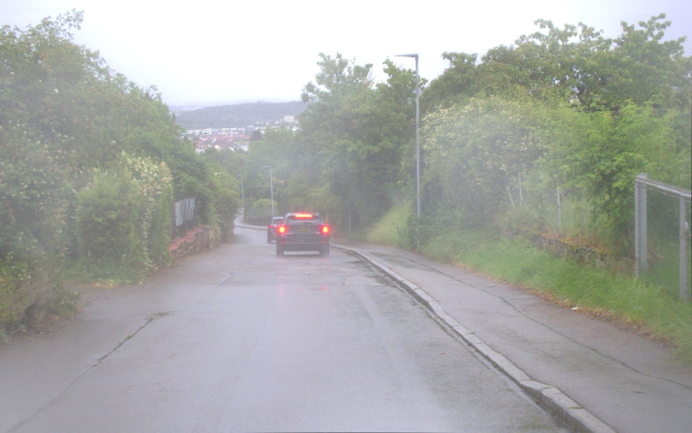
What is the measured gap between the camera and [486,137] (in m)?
29.0

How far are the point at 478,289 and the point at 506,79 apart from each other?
16.6m

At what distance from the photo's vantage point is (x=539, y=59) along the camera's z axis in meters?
37.8

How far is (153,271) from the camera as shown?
25984 mm

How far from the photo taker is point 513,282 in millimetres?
21407

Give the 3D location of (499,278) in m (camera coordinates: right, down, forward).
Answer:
(2.90, 1.23, 22.98)

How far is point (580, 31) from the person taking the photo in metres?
38.5

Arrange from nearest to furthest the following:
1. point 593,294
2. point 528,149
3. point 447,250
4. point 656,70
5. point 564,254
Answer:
point 593,294 < point 564,254 < point 528,149 < point 447,250 < point 656,70

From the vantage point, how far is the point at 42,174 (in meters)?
13.6

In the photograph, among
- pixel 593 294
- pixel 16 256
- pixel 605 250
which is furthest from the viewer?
pixel 605 250

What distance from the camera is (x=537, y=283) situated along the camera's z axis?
19.8 m

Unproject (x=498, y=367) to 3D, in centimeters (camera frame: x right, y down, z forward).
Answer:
(150, 148, 1192)

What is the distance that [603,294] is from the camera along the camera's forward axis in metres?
16.2

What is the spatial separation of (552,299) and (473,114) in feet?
46.1

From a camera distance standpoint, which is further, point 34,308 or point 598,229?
point 598,229

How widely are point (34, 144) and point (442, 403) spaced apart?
248 inches

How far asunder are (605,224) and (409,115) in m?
38.7

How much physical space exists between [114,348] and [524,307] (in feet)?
21.0

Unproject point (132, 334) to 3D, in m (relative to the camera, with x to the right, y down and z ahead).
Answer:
(-2.53, 1.45, 14.79)

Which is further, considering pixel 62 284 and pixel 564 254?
pixel 564 254

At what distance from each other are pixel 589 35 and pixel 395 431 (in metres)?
31.3

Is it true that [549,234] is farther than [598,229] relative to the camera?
Yes

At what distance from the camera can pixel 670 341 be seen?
42.0ft
